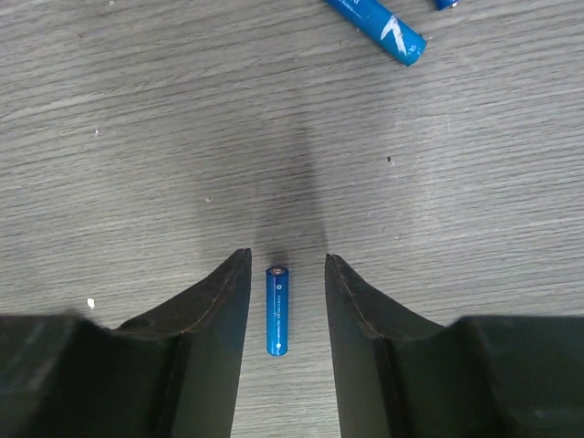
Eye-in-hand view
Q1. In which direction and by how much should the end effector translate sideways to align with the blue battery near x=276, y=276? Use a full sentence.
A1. Seen from the wrist camera, the blue battery near x=276, y=276 is offset from the fingertips by 0.4 centimetres left.

